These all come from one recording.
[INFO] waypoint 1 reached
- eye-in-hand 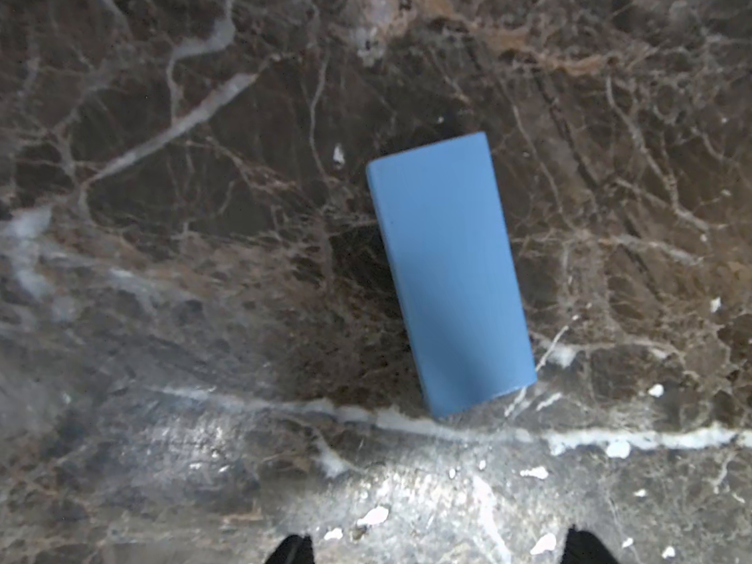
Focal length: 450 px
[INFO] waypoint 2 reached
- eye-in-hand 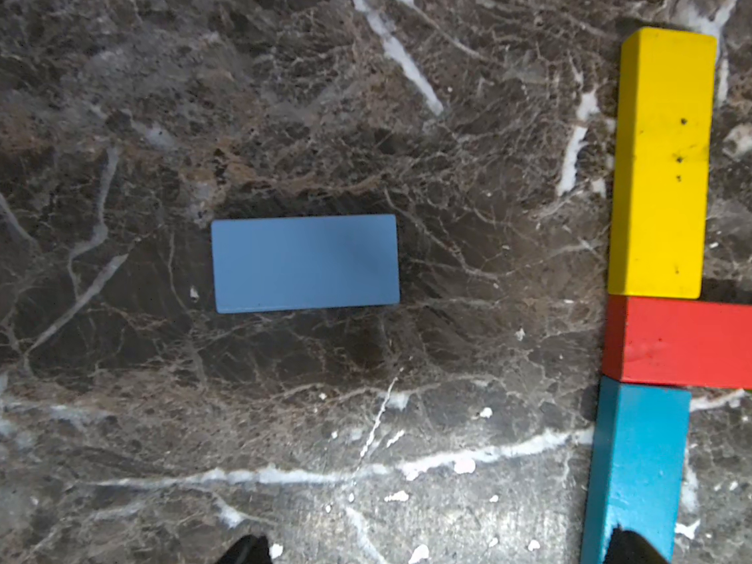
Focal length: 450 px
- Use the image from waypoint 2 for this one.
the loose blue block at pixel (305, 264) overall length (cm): 6.0
